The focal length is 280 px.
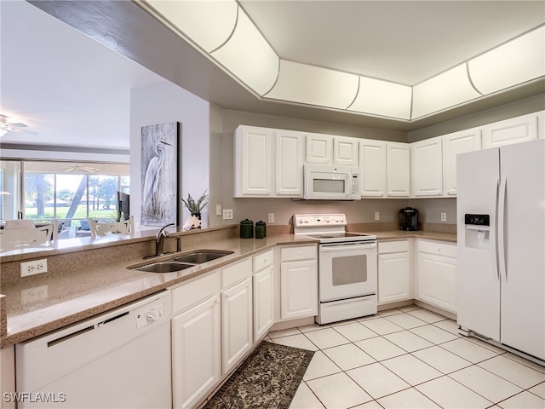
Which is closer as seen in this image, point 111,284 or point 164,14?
point 111,284

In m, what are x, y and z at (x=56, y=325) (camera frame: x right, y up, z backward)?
(-0.71, -0.40, -0.92)

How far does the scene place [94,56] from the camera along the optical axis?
285cm

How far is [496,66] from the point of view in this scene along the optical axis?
267 cm

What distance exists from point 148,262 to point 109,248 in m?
0.26

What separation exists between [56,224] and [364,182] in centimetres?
324

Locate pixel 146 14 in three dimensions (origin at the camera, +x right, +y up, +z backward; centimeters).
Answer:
(-72, 108, -158)

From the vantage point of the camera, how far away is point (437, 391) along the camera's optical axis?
74.7 inches

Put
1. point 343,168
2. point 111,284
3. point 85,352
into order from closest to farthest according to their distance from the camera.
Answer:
point 85,352, point 111,284, point 343,168

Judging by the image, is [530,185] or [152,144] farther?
[152,144]

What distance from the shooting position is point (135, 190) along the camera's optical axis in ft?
11.5

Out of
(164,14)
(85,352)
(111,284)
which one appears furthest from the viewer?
(164,14)

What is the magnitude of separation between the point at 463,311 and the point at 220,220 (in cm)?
263

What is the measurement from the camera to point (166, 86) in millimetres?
3346

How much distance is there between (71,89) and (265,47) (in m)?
2.91

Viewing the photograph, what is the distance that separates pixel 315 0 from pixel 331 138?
159cm

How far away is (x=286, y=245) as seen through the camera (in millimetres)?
2795

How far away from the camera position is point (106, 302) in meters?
1.09

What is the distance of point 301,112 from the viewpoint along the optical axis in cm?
332

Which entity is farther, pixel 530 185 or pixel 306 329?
pixel 306 329

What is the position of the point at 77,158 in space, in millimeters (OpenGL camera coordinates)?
(-5168, 1205, -7332)

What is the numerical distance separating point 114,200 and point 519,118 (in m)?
8.84

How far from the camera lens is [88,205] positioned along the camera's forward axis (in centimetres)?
779
